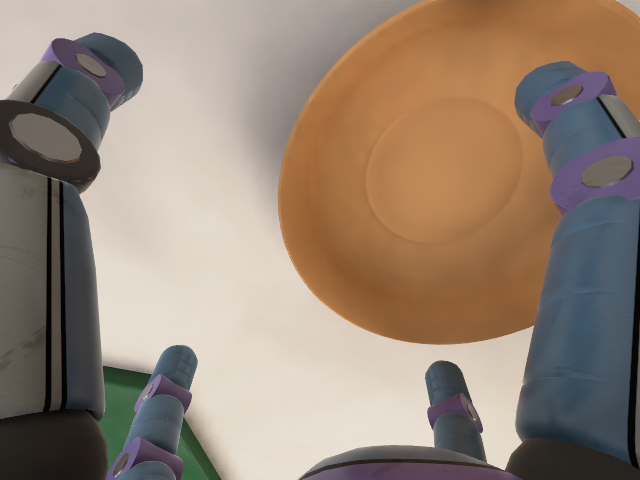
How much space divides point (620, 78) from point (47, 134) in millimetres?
210

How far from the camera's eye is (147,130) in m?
0.21

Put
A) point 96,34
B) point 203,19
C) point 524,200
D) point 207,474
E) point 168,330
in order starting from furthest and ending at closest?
point 207,474 → point 168,330 → point 524,200 → point 203,19 → point 96,34

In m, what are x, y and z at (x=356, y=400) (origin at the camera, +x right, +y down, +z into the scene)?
(0.034, 0.152, 0.337)

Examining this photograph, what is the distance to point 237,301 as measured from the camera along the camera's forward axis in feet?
0.91

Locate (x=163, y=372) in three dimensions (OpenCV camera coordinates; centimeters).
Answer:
(-8.3, 7.0, 18.9)

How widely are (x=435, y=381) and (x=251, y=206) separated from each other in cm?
15.2

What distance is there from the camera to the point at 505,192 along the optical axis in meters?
0.21

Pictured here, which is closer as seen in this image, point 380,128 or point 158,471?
point 158,471

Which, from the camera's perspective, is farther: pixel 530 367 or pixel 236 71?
pixel 236 71

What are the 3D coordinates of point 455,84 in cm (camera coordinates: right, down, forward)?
(6.9, -7.9, 18.2)

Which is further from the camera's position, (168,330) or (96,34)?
(168,330)

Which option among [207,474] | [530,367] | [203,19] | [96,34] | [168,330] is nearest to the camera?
[530,367]

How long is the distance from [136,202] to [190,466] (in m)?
0.30

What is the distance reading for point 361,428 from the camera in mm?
361

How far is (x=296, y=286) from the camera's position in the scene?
0.876 feet

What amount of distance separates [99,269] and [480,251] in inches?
10.62

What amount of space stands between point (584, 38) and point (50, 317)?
0.662ft

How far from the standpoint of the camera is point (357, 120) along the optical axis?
189 millimetres

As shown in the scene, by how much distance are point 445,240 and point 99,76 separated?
0.662ft

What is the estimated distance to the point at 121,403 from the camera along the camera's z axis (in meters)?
0.32

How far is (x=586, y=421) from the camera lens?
48 millimetres

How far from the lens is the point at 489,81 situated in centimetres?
18.0
